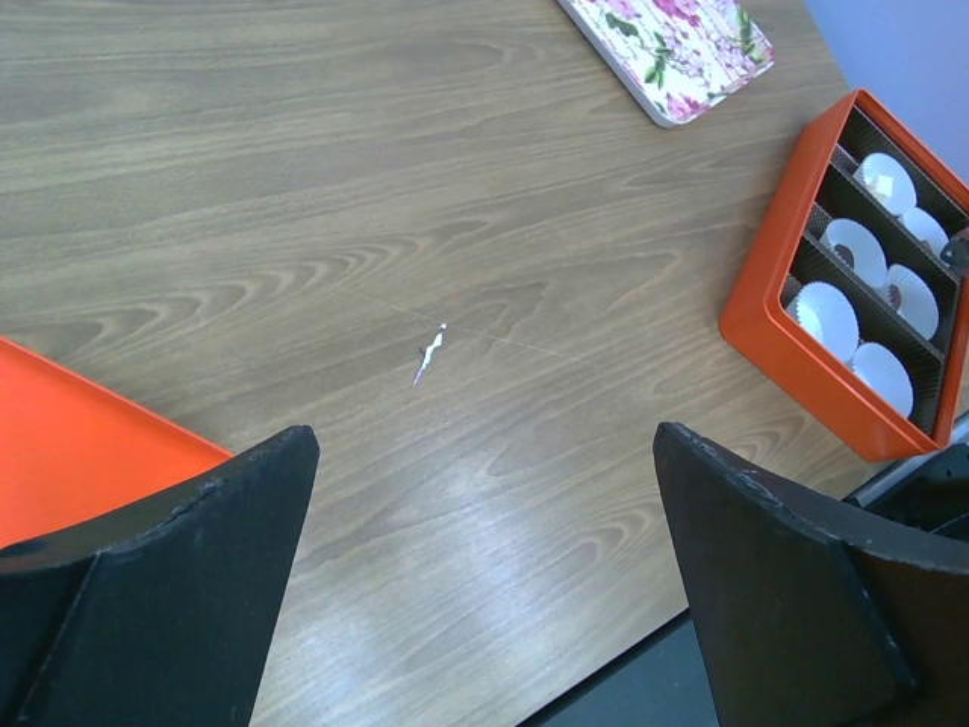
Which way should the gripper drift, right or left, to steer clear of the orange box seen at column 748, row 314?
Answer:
left
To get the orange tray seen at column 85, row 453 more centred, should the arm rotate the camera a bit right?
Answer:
no
